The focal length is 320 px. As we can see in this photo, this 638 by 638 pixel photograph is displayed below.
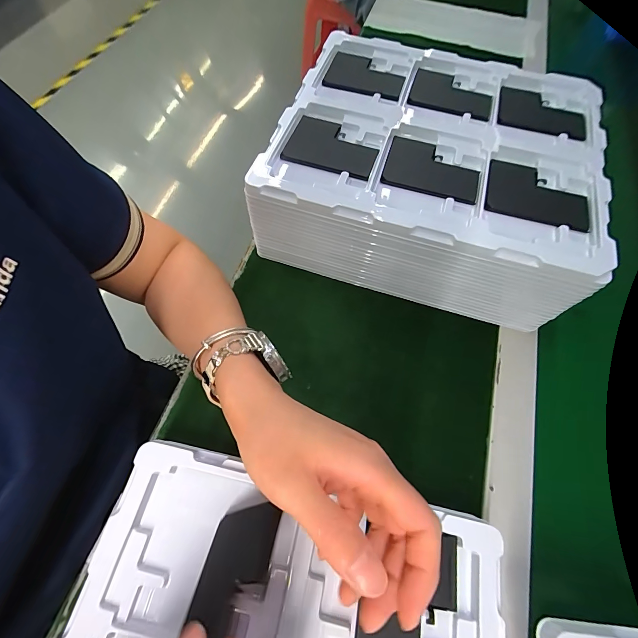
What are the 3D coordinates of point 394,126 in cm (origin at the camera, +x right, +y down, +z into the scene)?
(7.7, -19.8, 33.2)

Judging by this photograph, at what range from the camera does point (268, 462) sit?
0.556 ft

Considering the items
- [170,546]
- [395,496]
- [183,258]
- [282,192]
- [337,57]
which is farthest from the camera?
[337,57]

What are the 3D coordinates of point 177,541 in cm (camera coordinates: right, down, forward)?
(-10.4, 16.5, 24.0)

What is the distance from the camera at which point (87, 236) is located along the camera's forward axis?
0.221m

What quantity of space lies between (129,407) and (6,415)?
0.374 ft

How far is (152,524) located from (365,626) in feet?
0.551

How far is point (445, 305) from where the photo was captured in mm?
353

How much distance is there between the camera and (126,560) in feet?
0.744

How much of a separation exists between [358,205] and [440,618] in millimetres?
312

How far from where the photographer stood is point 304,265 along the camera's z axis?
0.370 meters

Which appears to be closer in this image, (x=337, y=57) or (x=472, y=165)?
(x=472, y=165)

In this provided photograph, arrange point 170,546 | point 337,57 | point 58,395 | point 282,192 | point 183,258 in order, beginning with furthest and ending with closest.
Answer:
point 337,57 > point 183,258 > point 282,192 > point 170,546 > point 58,395

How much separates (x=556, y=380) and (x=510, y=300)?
36.9cm

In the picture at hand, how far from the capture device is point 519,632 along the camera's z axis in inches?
9.65

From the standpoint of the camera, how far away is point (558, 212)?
294 millimetres

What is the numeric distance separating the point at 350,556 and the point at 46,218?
0.241 m

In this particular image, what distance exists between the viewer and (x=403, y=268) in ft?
1.054

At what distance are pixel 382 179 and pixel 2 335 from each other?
11.78 inches

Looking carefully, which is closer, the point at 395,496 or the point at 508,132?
the point at 395,496

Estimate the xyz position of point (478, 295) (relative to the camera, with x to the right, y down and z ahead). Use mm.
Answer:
(158, -24, 320)

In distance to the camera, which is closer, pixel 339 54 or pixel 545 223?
pixel 545 223

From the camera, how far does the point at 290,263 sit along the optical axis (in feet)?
1.228
